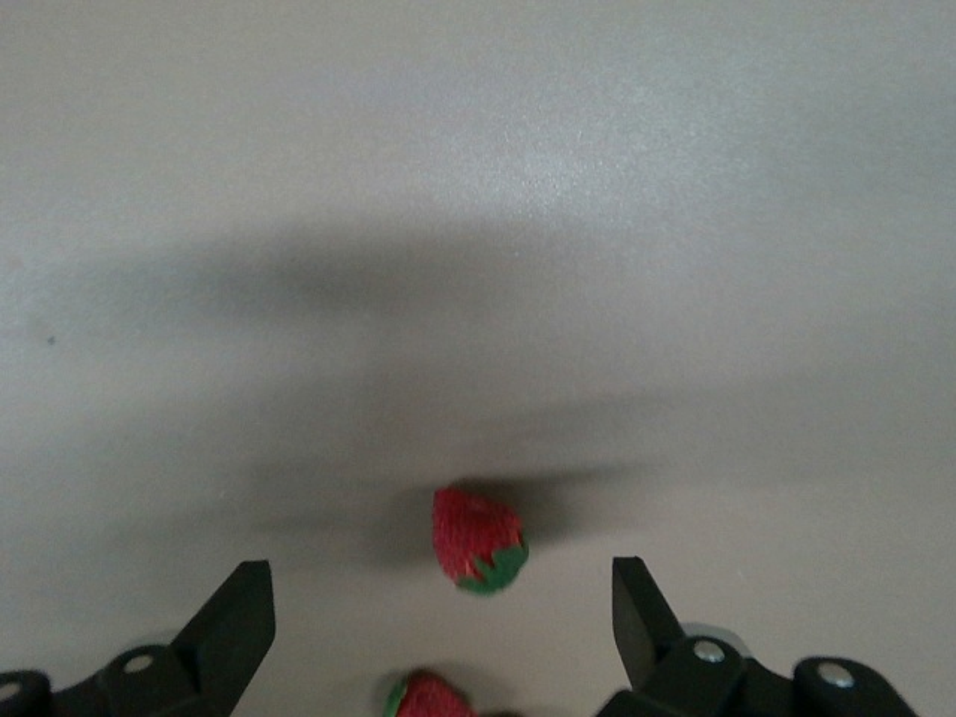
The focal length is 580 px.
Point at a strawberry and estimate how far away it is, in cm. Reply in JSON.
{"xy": [475, 531], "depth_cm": 19.6}
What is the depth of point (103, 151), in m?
0.188
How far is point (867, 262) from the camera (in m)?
0.195
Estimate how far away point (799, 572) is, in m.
0.223
